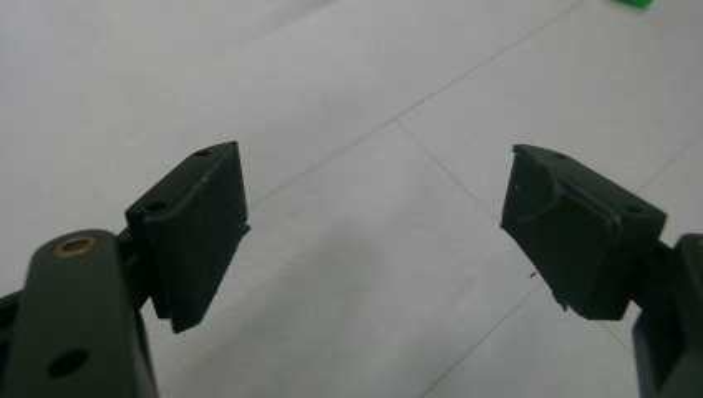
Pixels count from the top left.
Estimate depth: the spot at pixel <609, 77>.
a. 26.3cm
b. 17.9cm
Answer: b. 17.9cm
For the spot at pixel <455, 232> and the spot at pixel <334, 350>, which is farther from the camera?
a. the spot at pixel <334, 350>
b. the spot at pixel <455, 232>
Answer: b. the spot at pixel <455, 232>
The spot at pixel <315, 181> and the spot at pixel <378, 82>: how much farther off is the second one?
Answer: 2.6cm.
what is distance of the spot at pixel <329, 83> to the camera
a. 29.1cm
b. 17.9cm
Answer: b. 17.9cm
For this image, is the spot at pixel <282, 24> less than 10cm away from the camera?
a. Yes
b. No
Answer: b. No
